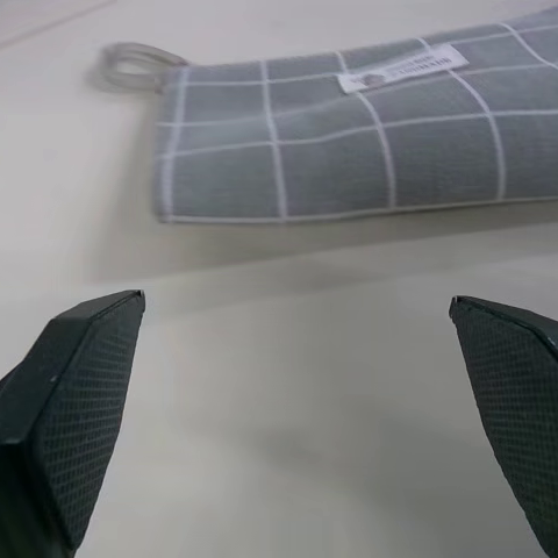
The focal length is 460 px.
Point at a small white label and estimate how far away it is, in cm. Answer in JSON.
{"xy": [441, 58], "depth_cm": 20.7}
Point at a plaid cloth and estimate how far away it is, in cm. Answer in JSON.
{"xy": [264, 142], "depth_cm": 18.1}
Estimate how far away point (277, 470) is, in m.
0.120
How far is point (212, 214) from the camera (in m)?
0.169
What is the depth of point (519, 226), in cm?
17.1
